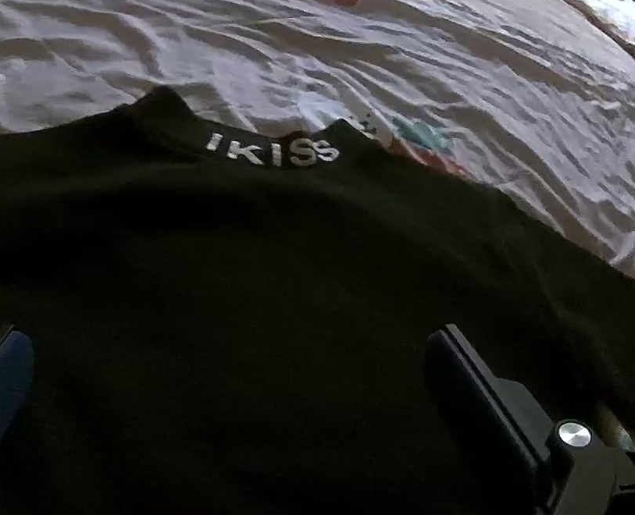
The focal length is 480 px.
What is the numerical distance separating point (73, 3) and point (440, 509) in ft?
1.503

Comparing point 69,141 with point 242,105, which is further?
point 242,105

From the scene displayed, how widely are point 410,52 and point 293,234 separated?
0.895 ft

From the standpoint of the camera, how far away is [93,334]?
0.199m

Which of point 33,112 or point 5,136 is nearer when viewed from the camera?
point 5,136

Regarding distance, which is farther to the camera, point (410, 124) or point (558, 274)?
point (410, 124)

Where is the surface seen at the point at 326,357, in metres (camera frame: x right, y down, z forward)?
(0.005, 0.048, 0.230)

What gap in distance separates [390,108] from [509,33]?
33.1cm

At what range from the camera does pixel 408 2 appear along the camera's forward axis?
0.497 m

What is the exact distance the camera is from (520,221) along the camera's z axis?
34.7 centimetres

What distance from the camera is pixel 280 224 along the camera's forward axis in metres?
0.275

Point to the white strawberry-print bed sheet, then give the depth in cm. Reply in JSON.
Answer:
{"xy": [147, 15], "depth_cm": 36.2}

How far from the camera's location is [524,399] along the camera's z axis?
3.62 inches

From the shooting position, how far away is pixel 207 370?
0.674 ft

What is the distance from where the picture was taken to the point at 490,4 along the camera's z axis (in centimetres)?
65.2

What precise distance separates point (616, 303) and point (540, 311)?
109mm

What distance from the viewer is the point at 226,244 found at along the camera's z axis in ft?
0.831

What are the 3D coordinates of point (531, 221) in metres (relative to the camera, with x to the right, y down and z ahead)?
(0.173, -0.024, 0.359)
